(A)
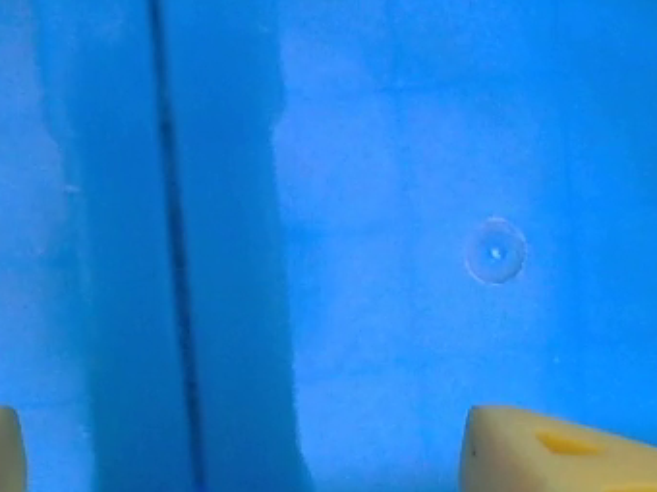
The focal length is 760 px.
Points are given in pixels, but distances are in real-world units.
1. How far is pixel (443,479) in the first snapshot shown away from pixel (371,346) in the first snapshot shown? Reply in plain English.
Measured in 3D, the distance from pixel (443,479) in the first snapshot shown to pixel (371,346) in the first snapshot shown is 39 mm.
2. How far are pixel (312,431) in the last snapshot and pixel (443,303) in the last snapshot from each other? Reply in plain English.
Going straight from pixel (312,431) in the last snapshot to pixel (443,303) in the last snapshot covers 45 mm.
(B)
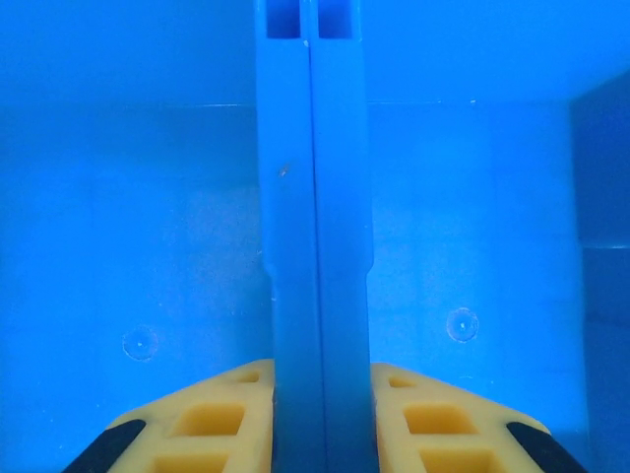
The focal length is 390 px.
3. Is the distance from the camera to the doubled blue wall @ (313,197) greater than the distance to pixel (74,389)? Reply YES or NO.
NO
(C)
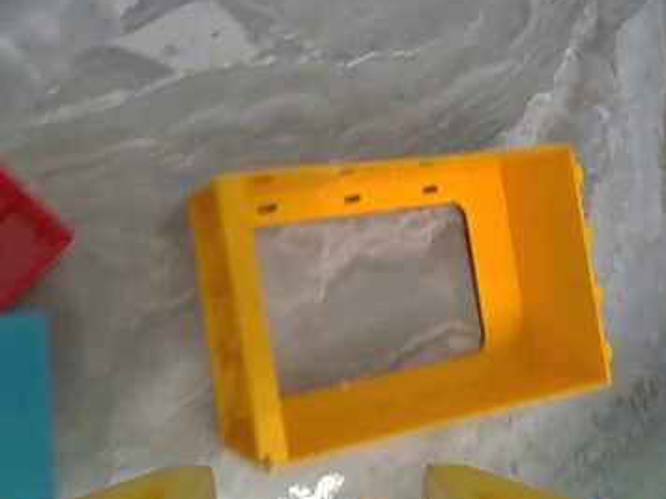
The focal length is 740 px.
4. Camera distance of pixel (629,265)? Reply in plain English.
Looking through the camera, pixel (629,265) is about 241 mm away.
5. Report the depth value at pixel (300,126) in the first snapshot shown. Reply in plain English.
Looking through the camera, pixel (300,126) in the first snapshot shown is about 183 mm away.
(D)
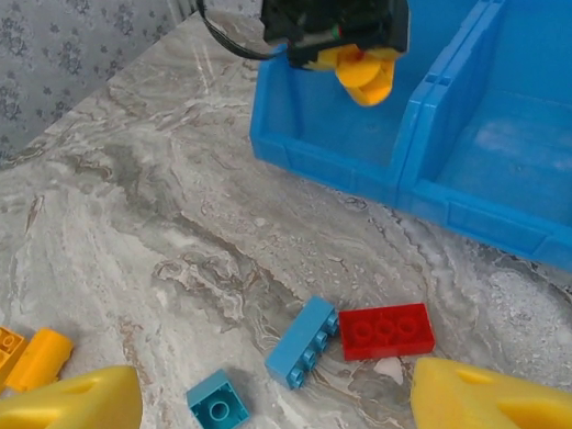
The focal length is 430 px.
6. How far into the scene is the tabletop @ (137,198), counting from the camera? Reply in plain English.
In this image, the depth of the tabletop @ (137,198) is roughly 461 mm.
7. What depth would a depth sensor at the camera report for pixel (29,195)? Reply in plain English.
The distance between the camera and pixel (29,195) comes out to 488 mm.
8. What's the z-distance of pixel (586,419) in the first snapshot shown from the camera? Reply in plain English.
Measured from the camera, pixel (586,419) in the first snapshot shown is 206 mm away.
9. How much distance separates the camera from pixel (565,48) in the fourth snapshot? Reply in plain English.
From the lens, pixel (565,48) in the fourth snapshot is about 421 mm away.
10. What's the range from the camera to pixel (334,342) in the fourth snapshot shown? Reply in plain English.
The camera depth at pixel (334,342) in the fourth snapshot shown is 332 mm.
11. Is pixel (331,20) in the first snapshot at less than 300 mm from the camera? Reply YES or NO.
YES
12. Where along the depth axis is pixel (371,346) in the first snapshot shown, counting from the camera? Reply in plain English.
Looking through the camera, pixel (371,346) in the first snapshot shown is about 193 mm away.
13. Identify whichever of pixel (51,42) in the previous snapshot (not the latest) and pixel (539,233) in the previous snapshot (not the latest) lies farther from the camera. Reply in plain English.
Of pixel (51,42) in the previous snapshot (not the latest) and pixel (539,233) in the previous snapshot (not the latest), the camera is farther from pixel (539,233) in the previous snapshot (not the latest).
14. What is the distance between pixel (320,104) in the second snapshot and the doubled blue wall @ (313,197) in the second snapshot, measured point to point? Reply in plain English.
The distance separating pixel (320,104) in the second snapshot and the doubled blue wall @ (313,197) in the second snapshot is roughly 22 mm.
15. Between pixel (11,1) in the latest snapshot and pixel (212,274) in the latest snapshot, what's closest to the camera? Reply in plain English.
Measured from the camera, the closer of pixel (11,1) in the latest snapshot and pixel (212,274) in the latest snapshot is pixel (212,274) in the latest snapshot.
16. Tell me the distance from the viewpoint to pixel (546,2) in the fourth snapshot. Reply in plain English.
From the lens, pixel (546,2) in the fourth snapshot is about 403 mm away.
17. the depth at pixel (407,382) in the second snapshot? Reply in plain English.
The distance between the lens and pixel (407,382) in the second snapshot is 76 mm.
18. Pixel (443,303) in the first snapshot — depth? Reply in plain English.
From where the picture was taken, pixel (443,303) in the first snapshot is about 195 mm away.
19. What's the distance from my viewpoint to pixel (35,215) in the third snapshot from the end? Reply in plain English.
The distance from the camera to pixel (35,215) in the third snapshot from the end is 169 mm.
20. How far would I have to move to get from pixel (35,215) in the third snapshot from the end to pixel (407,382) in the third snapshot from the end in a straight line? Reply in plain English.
The estimated distance from pixel (407,382) in the third snapshot from the end to pixel (35,215) in the third snapshot from the end is 174 mm.
